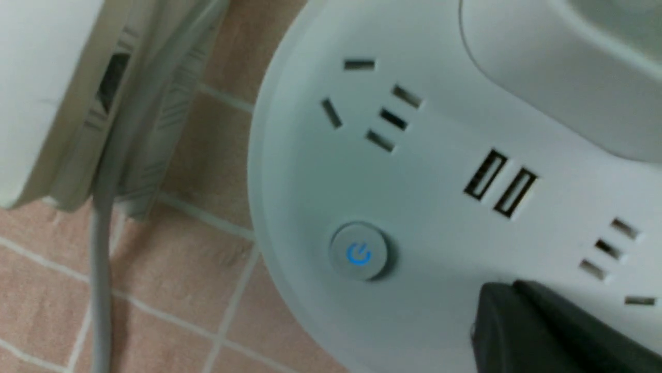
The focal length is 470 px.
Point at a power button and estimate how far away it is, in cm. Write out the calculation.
Pixel: (357, 249)
Edge pixels: (331, 242), (386, 260)
Apparent span = √((386 − 331)² + (260 − 242)²) = 58 px
Actual span ≈ 1.5 cm
Distance from the camera = focal length × actual span ÷ apparent span = 470 × 1.5 ÷ 58 = 12.2 cm
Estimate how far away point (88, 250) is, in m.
0.17
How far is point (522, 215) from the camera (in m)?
0.12
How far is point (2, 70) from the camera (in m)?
0.12
